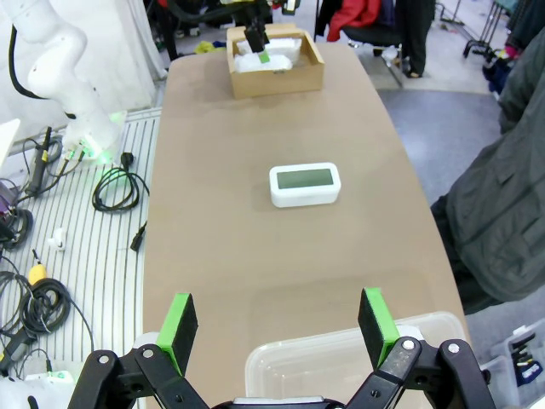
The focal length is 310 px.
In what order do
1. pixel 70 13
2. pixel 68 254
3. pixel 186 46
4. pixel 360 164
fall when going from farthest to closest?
pixel 186 46 > pixel 70 13 > pixel 68 254 > pixel 360 164

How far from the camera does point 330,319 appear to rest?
1.658ft

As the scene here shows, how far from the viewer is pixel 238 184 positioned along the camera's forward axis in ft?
2.137

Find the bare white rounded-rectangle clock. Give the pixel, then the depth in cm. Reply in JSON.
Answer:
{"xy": [304, 185], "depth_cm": 60.6}

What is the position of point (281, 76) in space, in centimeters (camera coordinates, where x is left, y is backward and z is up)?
(-2.2, -74.7, 34.6)

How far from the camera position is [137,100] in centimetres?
196.5

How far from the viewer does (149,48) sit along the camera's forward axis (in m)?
1.942

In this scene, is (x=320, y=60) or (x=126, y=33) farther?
(x=126, y=33)

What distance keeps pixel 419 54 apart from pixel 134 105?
2.253 metres

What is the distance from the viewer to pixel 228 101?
78.6cm

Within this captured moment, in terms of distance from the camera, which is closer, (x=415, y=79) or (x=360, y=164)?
(x=360, y=164)

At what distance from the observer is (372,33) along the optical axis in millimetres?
1882

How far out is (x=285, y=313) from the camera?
0.514 metres

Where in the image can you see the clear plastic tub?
[341, 357]

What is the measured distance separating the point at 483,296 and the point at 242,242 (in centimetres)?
64.9

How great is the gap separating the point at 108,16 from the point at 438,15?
147.68 inches

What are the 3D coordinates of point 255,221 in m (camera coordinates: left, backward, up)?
(0.033, -0.605, -0.021)

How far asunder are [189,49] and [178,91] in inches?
78.94

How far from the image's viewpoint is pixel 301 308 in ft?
1.697
